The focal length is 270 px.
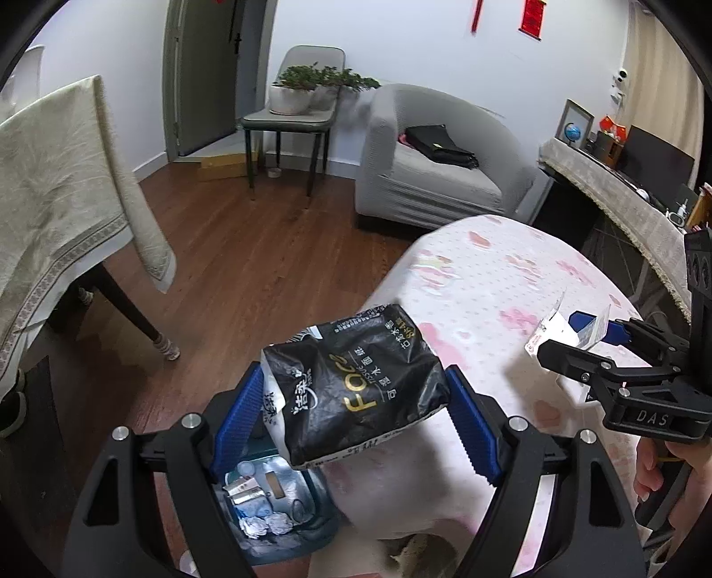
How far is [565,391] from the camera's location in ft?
0.549

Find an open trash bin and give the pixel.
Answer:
[276, 503]

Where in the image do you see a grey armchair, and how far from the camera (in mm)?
(427, 178), 934 mm

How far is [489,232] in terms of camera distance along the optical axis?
1.039 feet

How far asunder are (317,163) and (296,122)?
1.769ft

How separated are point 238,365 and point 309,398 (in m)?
0.672

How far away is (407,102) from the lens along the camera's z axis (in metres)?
1.078

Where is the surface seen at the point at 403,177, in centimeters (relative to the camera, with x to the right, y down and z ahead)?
(18.4, -43.9, 94.1)

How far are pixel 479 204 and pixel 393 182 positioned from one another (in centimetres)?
36.0

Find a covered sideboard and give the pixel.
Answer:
(623, 200)

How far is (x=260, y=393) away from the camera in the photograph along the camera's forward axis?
0.337ft

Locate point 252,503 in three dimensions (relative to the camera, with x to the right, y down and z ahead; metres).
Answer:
(-0.210, 0.433, 0.418)

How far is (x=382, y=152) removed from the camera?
0.882 m

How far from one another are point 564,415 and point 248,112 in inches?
126.00

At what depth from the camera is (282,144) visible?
147.3 cm

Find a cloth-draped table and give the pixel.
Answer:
[58,187]

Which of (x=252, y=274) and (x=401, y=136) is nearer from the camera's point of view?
(x=252, y=274)

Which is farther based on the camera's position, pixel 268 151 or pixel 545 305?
pixel 268 151

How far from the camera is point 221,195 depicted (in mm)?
1264

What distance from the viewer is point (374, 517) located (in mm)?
178

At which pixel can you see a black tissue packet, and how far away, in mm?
(352, 391), 97 mm

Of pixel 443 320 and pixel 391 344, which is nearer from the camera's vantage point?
pixel 391 344
